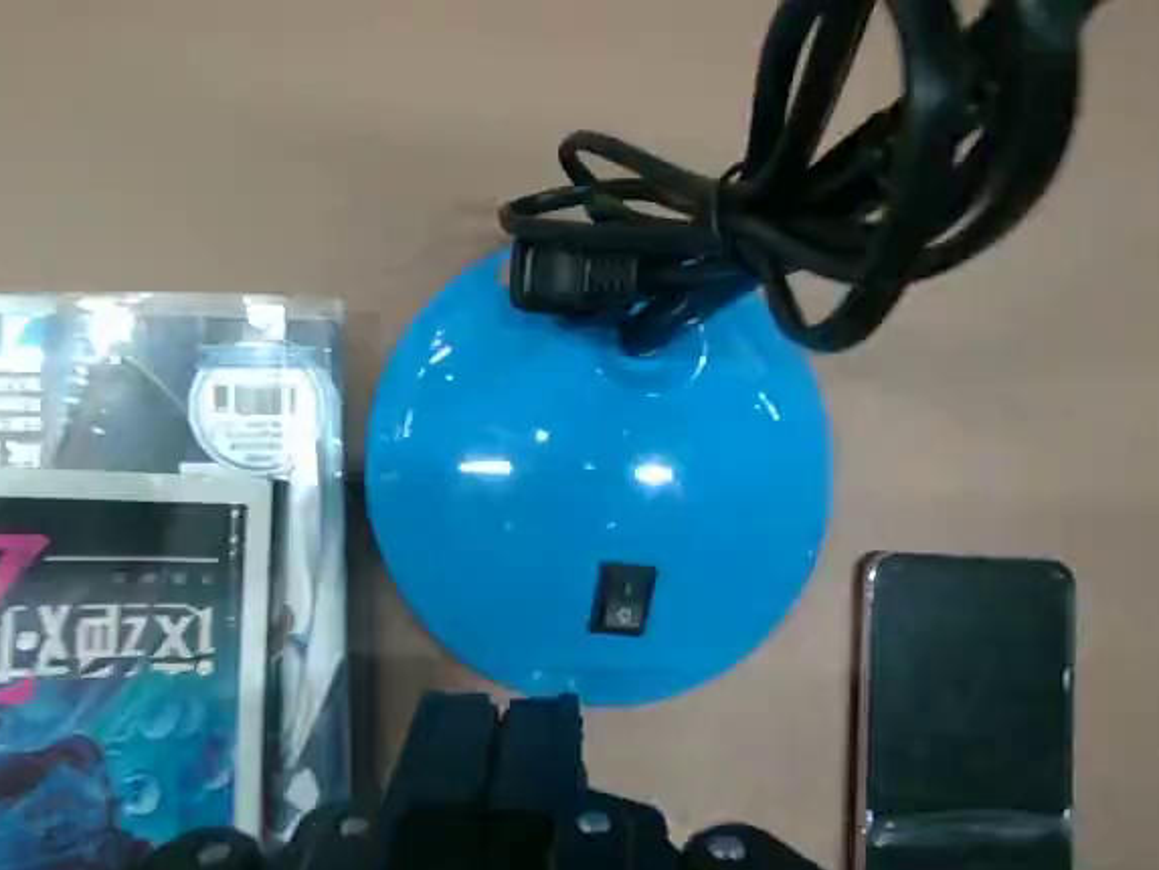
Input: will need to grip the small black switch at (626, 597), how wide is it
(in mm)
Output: ~14 millimeters
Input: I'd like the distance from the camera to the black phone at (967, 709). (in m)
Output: ~0.247 meters
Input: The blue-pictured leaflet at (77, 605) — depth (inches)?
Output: ~7.6 inches
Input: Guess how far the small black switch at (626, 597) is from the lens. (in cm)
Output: ~19.9 centimeters
